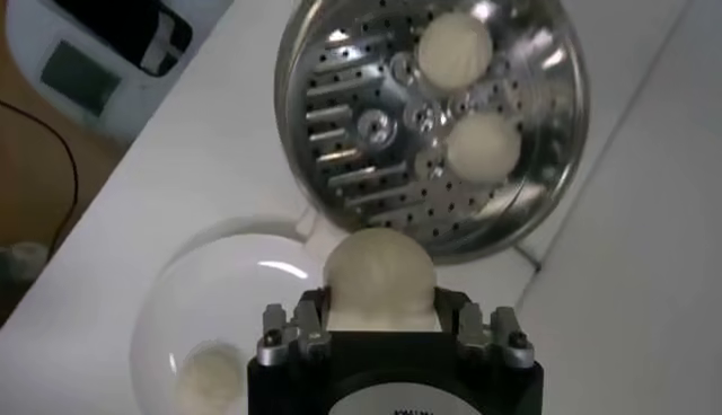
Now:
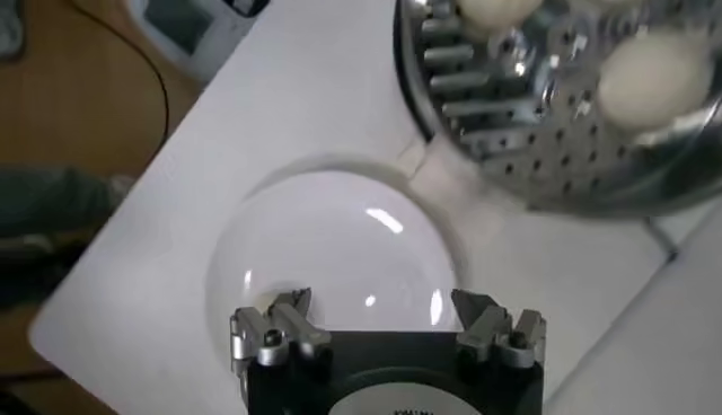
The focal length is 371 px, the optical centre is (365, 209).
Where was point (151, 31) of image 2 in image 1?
[50, 94]
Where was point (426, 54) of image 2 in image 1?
[311, 138]
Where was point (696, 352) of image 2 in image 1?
[567, 343]
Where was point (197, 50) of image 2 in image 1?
[105, 110]
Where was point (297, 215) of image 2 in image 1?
[216, 277]
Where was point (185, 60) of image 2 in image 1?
[92, 120]
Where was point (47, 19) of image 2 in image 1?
out of view
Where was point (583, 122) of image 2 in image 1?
[440, 181]
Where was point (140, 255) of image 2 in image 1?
[55, 337]
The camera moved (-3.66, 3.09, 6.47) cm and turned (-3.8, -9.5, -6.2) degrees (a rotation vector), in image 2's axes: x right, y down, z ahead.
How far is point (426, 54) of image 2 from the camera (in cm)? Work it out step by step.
In image 1: (311, 138)
Lens distortion: small
Corrected for the turn = (311, 138) rotated by (3.8, 9.5, 6.2) degrees = (382, 111)
Disparity in y = 111 - 54 = 57 px
Pixels from centre = 111 - 209 = -98 px
Depth = (focal length * move down - pixels from centre * move ahead) / disparity = (371 * 3.09 - (-98) * 6.47) / 57 = (1146.39 - (-634.06)) / 57 = 1780.45 / 57 = 31.2 cm
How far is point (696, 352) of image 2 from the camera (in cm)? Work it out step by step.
In image 1: (567, 343)
Lens distortion: small
Corrected for the turn = (567, 343) rotated by (3.8, 9.5, 6.2) degrees = (632, 355)
Disparity in x = 632 - 696 = -64 px
Pixels from centre = 632 - 365 = 267 px
Depth = (focal length * move right - pixels from centre * move ahead) / disparity = (371 * (-3.66) - 267 * 6.47) / (-64) = (-1357.86 - 1727.49) / (-64) = -3085.35 / (-64) = 48.2 cm
